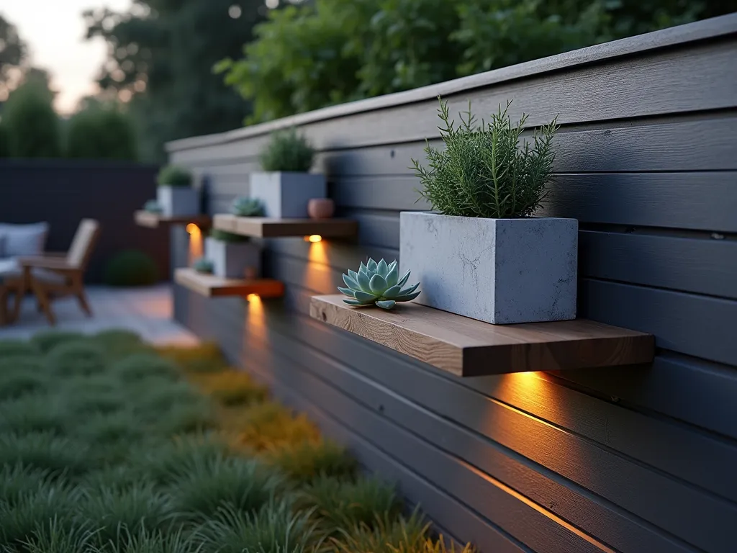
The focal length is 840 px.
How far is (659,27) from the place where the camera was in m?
4.68

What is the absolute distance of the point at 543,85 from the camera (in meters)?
2.19

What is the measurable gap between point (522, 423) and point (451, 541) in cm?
61

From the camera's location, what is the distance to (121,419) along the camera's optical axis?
4051mm

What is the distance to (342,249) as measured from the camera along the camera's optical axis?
3.70 meters

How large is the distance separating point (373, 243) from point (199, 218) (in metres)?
3.03

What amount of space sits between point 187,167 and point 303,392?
124 inches

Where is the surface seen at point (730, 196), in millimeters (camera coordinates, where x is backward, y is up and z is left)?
(-1623, 155, -700)

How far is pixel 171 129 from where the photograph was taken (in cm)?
1833

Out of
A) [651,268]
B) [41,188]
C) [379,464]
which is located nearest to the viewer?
[651,268]

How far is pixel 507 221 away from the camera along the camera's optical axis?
6.35ft

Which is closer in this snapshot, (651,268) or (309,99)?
(651,268)

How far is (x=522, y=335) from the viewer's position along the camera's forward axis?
1842mm

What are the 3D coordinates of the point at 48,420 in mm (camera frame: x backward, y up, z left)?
(-3914, -672, 1491)

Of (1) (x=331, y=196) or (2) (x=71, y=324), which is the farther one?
(2) (x=71, y=324)

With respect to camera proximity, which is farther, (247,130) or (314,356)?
(247,130)

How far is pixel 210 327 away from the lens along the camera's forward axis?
6.46 meters

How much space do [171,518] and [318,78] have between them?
149 inches

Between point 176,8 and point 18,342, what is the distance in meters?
14.0

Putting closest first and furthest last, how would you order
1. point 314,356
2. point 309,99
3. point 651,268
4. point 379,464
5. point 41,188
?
point 651,268, point 379,464, point 314,356, point 309,99, point 41,188

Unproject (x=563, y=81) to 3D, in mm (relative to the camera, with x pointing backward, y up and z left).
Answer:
(-2105, 490, -490)

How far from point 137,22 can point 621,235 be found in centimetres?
1813

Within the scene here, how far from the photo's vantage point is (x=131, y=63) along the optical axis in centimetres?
1917
